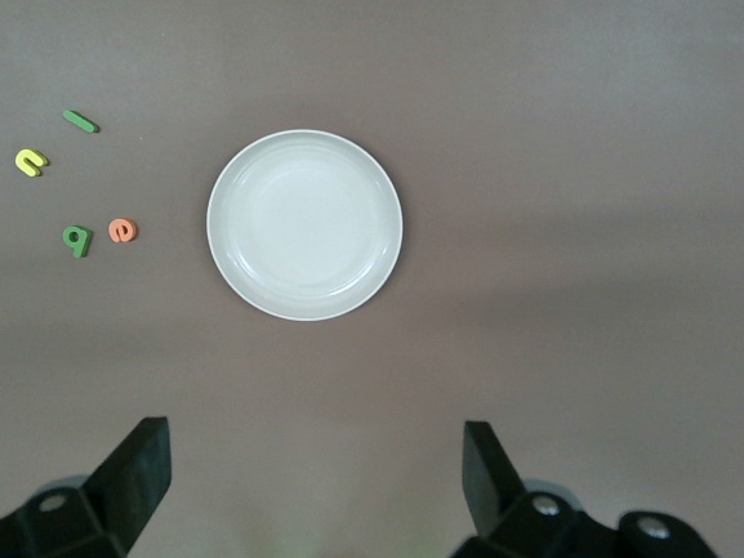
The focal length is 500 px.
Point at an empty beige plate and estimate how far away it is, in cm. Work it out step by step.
Pixel: (306, 226)
Endpoints: (208, 236), (401, 214)
Size in pixels = sqrt((401 - 208)**2 + (236 - 214)**2) = 194 px
Actual size ~ 19.8 cm
Distance = focal length * actual size / size in pixels = 500 * 19.8 / 194 = 51.0 cm
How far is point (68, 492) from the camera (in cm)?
11.1
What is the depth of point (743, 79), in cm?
49.7
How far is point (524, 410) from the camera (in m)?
0.582
